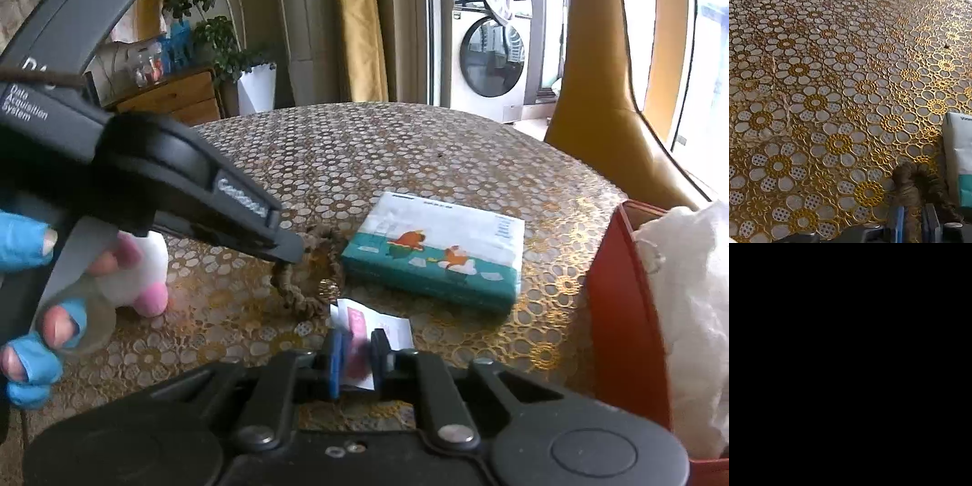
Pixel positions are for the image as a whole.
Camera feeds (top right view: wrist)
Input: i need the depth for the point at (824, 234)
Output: It's about 179 millimetres away.
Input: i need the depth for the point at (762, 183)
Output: It's about 200 millimetres away.
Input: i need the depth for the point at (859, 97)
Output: It's about 259 millimetres away.
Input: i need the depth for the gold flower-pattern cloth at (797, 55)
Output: It's about 290 millimetres away.
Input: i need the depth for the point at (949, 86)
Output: It's about 281 millimetres away.
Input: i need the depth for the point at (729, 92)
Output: It's about 252 millimetres away.
